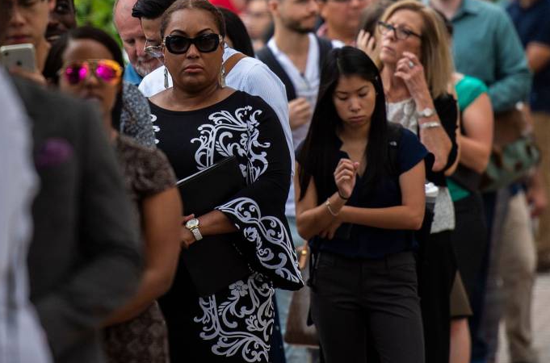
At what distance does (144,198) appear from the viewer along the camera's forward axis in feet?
25.3

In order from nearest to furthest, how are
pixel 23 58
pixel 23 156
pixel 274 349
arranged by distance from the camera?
pixel 23 156 < pixel 23 58 < pixel 274 349

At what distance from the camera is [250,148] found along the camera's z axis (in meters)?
10.7

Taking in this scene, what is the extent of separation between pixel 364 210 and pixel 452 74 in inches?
79.4

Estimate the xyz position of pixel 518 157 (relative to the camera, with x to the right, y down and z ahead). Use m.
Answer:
(1.37, -0.13, 16.83)

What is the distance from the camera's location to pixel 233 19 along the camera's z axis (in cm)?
1358

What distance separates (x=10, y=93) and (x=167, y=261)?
195 cm

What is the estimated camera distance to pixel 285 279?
10644 mm

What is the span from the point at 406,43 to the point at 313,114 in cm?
128

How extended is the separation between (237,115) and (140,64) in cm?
233

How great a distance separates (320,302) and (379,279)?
0.31 metres

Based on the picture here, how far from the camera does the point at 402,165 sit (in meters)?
12.2

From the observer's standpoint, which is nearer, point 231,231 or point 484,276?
point 231,231

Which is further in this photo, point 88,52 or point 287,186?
point 287,186

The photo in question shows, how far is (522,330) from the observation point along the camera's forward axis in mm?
18059

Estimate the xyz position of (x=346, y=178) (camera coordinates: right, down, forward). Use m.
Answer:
(0.28, -0.01, 11.60)

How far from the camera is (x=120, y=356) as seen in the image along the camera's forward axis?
784cm

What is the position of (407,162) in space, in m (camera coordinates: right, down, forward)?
(0.54, -0.08, 12.19)

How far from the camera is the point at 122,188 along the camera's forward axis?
22.1 feet

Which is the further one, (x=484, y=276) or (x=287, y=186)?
(x=484, y=276)

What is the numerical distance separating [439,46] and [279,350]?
1.57 metres

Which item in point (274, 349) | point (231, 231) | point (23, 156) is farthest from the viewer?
point (274, 349)

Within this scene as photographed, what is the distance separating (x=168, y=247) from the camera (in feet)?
25.4
